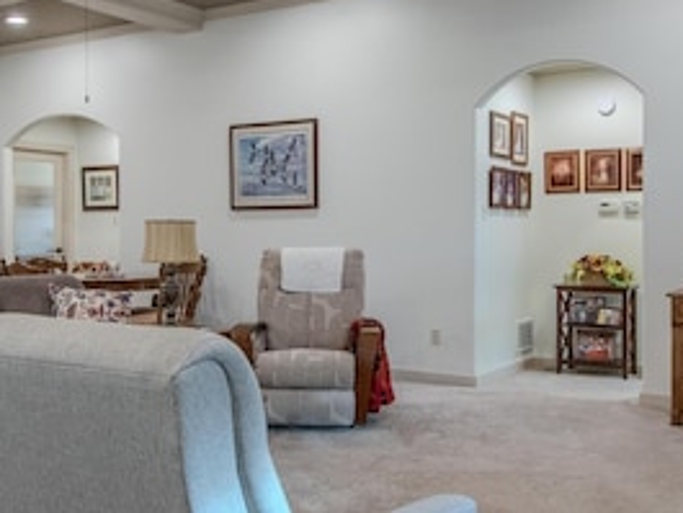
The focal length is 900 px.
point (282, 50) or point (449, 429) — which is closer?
point (449, 429)

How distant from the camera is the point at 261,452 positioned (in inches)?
54.6

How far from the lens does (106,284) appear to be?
24.0 ft

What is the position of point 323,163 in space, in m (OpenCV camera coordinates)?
(-0.14, -0.70, 6.76)

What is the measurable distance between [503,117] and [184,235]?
8.17 ft

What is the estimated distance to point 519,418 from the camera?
5261mm

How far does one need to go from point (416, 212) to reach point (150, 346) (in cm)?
520

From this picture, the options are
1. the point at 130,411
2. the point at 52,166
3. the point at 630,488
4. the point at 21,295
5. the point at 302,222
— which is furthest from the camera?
the point at 52,166

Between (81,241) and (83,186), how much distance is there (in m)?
0.61

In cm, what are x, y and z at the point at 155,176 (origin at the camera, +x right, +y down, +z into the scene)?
(-157, -68, 757)

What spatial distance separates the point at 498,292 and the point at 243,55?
2716 mm

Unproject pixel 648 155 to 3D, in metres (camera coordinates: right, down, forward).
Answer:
(1.84, -0.61, 5.50)

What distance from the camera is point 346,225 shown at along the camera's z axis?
22.0 feet

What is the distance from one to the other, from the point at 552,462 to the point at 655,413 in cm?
132

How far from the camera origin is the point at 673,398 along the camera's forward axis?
16.7 feet

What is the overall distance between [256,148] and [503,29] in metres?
2.14

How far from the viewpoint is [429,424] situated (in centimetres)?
513

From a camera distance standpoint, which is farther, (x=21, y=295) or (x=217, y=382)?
(x=21, y=295)

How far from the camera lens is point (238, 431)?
1337 mm

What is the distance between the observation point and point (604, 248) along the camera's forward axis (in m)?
7.29

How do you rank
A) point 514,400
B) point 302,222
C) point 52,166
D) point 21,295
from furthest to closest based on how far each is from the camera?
1. point 52,166
2. point 302,222
3. point 514,400
4. point 21,295

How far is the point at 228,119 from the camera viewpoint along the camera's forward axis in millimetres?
7192

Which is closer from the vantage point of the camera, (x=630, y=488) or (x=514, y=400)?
(x=630, y=488)
